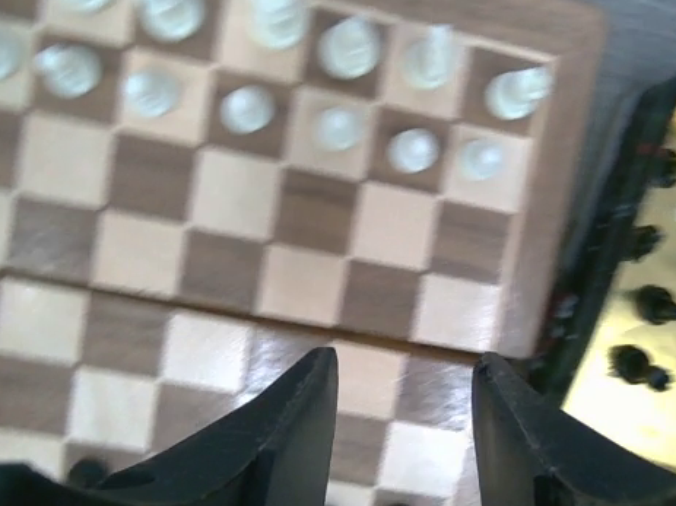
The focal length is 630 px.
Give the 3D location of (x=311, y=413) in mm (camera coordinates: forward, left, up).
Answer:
(111, 4, -28)

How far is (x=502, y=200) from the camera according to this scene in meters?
0.246

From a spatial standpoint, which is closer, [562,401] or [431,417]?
[562,401]

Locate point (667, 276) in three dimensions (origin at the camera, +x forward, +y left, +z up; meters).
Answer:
(0.273, -0.151, -0.010)

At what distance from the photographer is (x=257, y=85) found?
0.794ft

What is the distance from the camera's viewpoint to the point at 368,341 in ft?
0.825

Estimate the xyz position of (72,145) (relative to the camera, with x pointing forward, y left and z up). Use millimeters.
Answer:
(243, 95, 39)

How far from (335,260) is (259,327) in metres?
0.039

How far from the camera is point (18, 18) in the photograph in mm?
239

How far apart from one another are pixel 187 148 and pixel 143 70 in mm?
31

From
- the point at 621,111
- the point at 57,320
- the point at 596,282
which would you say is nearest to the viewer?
the point at 596,282

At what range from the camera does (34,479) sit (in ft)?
0.127

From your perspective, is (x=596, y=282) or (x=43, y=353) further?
(x=43, y=353)

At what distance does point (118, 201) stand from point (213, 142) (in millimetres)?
41

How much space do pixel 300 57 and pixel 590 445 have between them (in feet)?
0.635

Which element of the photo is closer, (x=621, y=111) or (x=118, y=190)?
(x=118, y=190)

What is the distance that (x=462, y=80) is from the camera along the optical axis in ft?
0.797

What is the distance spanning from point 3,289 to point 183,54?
0.109 m

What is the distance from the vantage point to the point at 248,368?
0.821ft

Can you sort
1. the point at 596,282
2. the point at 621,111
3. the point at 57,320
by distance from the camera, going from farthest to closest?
the point at 621,111
the point at 57,320
the point at 596,282

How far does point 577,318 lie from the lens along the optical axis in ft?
0.765

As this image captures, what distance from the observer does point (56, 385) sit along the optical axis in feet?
0.820

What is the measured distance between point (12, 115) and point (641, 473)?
240 mm
